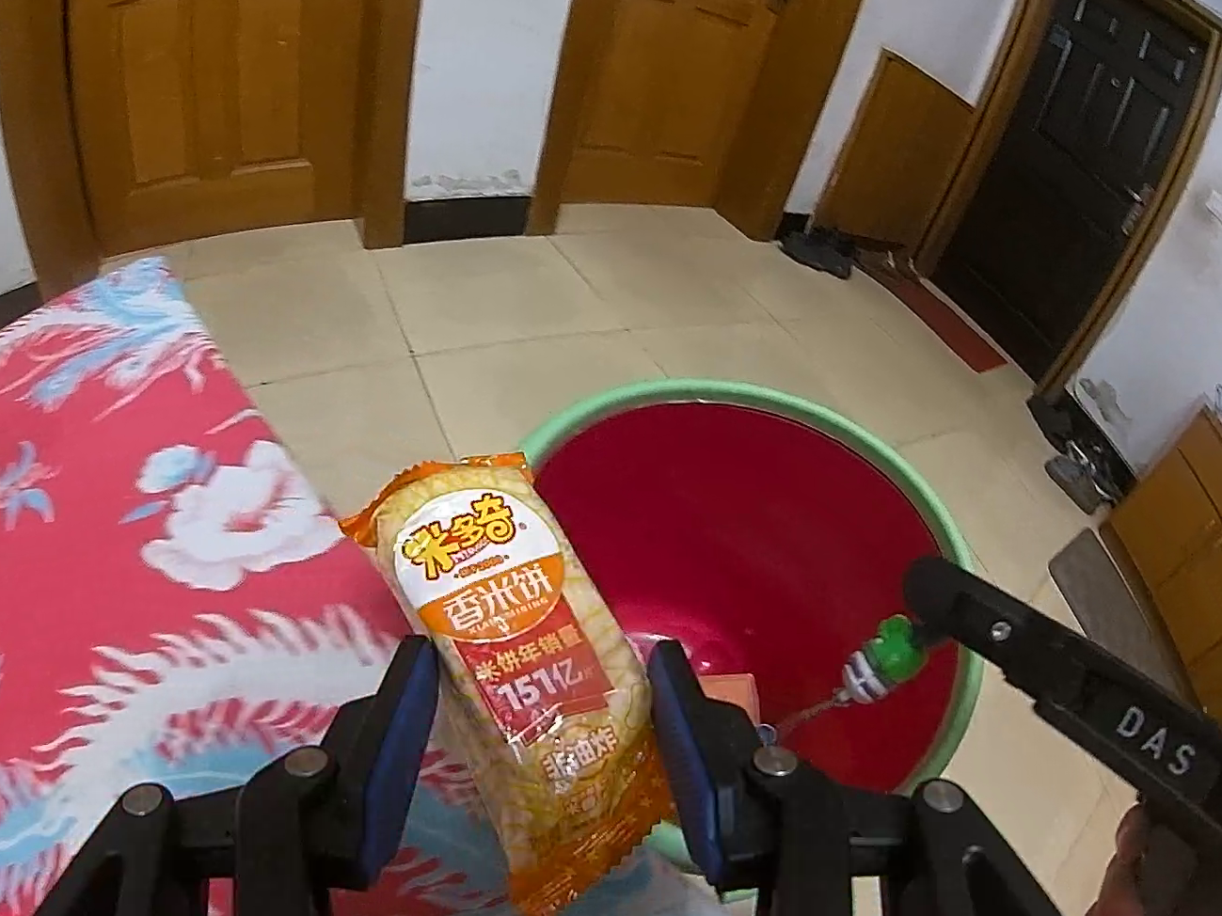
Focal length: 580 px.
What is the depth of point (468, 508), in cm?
12.6
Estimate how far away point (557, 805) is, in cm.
10.0
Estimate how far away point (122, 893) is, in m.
0.043
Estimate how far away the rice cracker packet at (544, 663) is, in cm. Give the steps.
True span ≈ 3.7 cm
Endpoints: (455, 704), (621, 629)
Span in the image = sqrt((621 - 455)^2 + (704 - 629)^2) = 182 px
Distance = focal length * true span / span in the image = 580 * 3.7 / 182 = 11.8 cm
